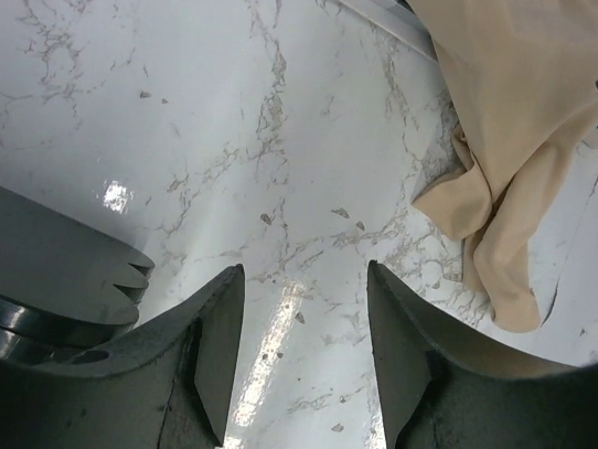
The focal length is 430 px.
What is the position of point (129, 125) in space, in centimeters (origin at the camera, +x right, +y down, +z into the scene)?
(-12.0, -7.0, 30.7)

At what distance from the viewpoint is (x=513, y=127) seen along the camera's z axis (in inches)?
11.70

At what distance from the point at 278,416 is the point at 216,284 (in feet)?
0.88

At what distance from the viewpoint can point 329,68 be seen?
342mm

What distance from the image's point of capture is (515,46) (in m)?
0.26

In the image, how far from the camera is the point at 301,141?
340mm

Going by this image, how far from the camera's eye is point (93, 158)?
302 millimetres

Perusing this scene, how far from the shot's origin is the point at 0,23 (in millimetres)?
281

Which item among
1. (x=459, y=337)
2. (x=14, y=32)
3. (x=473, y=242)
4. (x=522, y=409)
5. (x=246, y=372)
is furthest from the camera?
(x=473, y=242)

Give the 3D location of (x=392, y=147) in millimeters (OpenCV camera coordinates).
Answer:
(78, -65, 361)

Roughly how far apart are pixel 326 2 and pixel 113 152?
0.20 meters

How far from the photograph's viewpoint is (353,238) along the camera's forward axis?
0.36m

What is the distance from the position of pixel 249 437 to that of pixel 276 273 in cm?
13.5

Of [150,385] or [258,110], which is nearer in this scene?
[150,385]

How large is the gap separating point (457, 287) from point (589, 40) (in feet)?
0.71

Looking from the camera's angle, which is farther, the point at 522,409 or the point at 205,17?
the point at 205,17

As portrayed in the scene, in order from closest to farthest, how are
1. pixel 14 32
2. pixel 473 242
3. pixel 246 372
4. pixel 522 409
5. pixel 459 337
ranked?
pixel 522 409
pixel 459 337
pixel 14 32
pixel 246 372
pixel 473 242

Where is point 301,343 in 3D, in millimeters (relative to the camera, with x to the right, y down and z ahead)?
(2, 97, 354)

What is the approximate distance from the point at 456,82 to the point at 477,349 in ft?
0.91

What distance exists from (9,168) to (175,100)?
0.389ft

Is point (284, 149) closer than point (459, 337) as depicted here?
No

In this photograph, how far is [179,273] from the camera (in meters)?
0.32

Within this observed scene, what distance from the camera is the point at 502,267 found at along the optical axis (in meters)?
0.34
